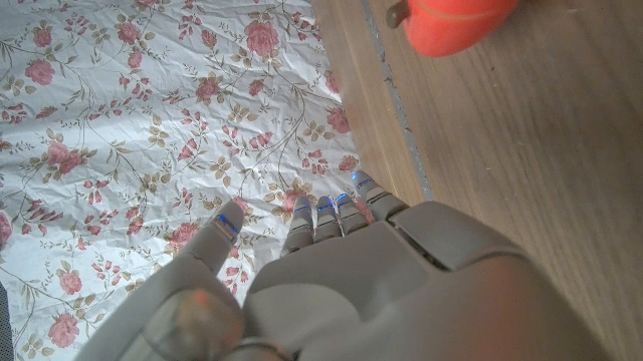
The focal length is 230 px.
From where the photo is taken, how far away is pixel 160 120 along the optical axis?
521 millimetres

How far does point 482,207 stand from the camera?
0.17m

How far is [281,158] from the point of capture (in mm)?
504

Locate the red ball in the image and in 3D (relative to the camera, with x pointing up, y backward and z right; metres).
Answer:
[457, 23], at (0.061, -0.092, 0.058)

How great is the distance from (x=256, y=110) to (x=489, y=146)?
473mm

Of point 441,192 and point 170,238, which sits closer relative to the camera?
point 441,192

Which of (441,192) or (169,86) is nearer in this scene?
(441,192)

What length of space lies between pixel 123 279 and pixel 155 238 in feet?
0.36

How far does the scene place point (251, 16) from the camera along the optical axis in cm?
55.3

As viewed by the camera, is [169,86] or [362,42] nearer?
[362,42]

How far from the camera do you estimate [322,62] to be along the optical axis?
545 millimetres

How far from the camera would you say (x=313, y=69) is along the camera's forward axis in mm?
544

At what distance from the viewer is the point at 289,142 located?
51.2 cm

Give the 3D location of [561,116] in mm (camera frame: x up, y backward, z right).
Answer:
(30, -105, 115)

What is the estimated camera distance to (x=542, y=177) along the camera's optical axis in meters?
0.12

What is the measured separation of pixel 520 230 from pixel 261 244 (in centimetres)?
41.5

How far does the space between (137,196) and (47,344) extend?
322 mm

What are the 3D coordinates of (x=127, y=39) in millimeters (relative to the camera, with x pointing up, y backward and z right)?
(328, -548, -462)
